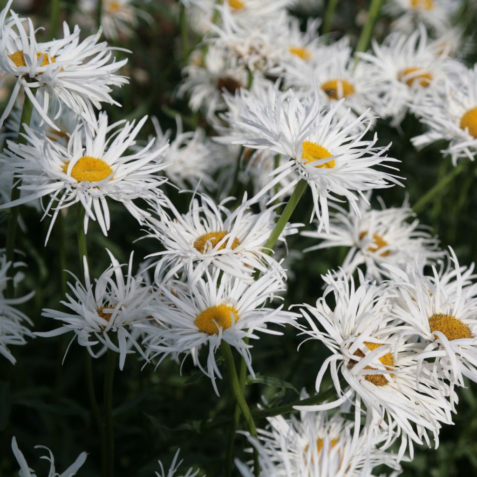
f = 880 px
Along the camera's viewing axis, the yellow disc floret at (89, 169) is 0.451 metres out.
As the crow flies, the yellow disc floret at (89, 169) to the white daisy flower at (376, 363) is 0.174 metres.
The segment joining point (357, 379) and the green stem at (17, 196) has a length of 0.201 metres.
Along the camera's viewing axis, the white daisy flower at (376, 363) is 0.405 metres out.
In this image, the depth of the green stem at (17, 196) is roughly 0.462 metres.
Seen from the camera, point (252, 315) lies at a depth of 0.405 metres.
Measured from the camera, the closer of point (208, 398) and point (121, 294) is point (121, 294).
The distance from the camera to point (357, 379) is 0.399 metres.
